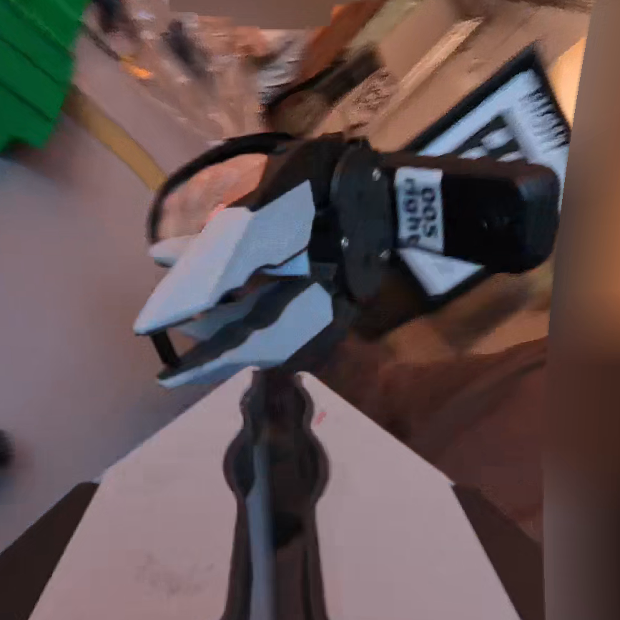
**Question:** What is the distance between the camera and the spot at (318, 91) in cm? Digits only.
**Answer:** 286.9

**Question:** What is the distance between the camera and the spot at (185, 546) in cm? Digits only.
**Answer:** 7.7

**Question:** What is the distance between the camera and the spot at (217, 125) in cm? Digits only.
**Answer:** 95.7

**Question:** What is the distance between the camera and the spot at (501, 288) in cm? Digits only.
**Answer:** 291.9

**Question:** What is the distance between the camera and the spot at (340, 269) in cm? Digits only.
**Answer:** 28.5

